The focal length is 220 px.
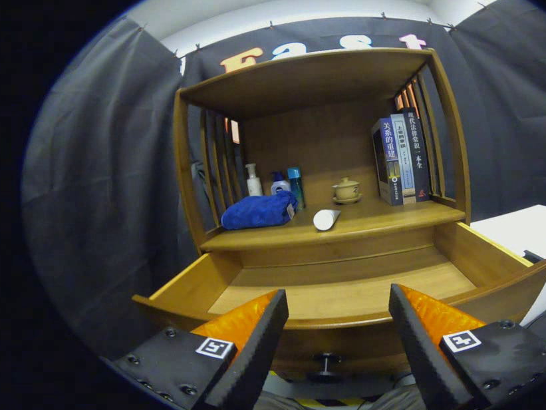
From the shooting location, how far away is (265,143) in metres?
0.793

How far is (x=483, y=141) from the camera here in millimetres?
819

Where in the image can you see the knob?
(326, 364)

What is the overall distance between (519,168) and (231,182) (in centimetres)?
157.1

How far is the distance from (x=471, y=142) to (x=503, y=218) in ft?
2.516

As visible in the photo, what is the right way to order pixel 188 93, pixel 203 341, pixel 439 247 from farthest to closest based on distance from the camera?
pixel 188 93
pixel 439 247
pixel 203 341

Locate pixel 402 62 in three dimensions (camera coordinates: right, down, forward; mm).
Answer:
(274, -408, 349)

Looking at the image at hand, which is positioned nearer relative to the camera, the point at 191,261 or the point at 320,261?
the point at 320,261

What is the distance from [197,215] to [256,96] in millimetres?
415

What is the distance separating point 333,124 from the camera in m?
0.713

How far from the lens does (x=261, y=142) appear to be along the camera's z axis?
798 millimetres

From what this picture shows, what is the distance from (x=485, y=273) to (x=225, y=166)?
27.66 inches

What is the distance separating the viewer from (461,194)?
1.041ft

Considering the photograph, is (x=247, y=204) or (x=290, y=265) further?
(x=247, y=204)

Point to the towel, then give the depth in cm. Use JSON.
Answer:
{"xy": [259, 211], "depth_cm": 54.0}

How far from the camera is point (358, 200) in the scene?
2.201ft

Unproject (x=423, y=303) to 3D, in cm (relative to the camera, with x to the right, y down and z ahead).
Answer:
(8.2, 6.8, 9.2)

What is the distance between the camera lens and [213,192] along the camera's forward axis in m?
0.572

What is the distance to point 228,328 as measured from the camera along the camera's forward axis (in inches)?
3.80
